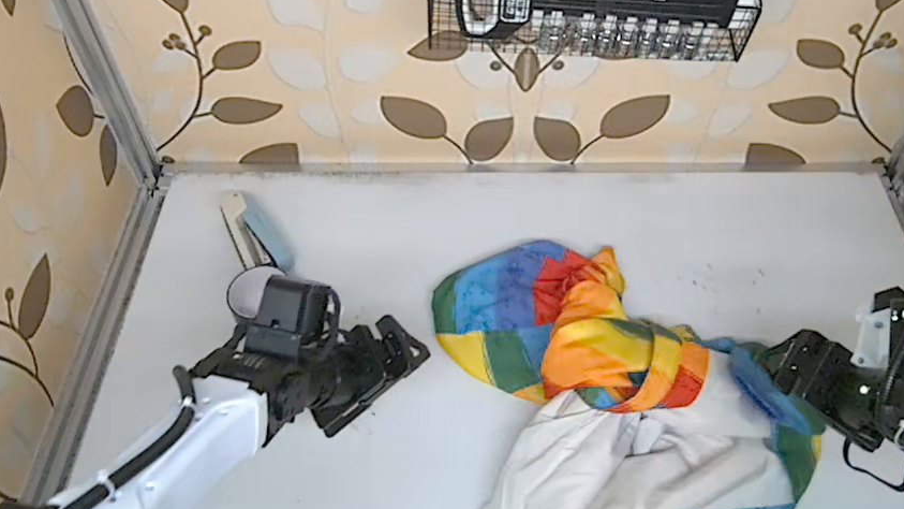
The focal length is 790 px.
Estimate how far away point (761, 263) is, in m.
1.110
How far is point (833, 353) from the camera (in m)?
0.748
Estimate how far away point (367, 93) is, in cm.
116.5
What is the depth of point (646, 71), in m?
1.135
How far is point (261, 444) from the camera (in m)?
0.624
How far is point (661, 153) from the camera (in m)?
1.244
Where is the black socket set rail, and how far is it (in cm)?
(602, 5), 85.0 cm
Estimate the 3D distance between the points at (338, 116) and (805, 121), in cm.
71.3
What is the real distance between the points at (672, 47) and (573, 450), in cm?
46.6
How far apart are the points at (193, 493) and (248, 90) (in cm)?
74.4
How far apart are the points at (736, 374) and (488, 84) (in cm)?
53.1
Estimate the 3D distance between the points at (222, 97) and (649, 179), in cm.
65.4
